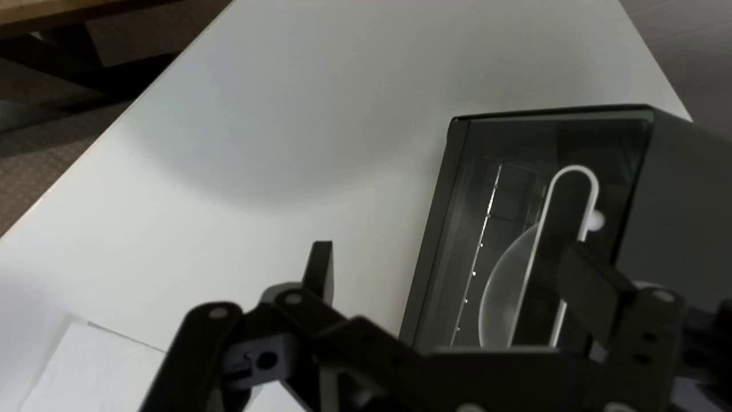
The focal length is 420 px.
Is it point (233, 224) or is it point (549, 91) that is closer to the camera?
point (233, 224)

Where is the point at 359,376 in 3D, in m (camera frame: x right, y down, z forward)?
(-0.002, 0.034, 0.084)

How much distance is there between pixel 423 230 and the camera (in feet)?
1.377

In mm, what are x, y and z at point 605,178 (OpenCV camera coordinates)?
(138, -17, 244)

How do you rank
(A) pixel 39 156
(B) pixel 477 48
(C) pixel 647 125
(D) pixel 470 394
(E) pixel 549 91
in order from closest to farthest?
1. (D) pixel 470 394
2. (C) pixel 647 125
3. (B) pixel 477 48
4. (E) pixel 549 91
5. (A) pixel 39 156

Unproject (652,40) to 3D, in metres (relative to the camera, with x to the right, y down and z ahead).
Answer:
(0.609, -0.359, 0.899)

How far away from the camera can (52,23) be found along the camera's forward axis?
0.344 metres

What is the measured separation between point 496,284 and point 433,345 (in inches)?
3.64

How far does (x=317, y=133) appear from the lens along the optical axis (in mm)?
374

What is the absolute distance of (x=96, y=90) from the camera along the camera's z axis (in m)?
0.790

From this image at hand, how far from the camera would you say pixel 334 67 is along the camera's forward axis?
0.371 metres

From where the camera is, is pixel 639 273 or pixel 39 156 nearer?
pixel 639 273

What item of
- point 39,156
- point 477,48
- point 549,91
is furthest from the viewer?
point 39,156

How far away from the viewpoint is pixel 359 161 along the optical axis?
0.389m

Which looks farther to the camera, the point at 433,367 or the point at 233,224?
the point at 233,224

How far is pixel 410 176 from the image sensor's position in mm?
407

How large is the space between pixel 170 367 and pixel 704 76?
45.51 inches

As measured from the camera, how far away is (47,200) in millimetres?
324

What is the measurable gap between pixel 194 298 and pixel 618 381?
352 mm

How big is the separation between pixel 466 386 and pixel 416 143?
0.341 meters

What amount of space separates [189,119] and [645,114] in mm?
319

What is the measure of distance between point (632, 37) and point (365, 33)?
0.305 metres

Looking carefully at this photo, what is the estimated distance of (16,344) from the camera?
33.0 cm
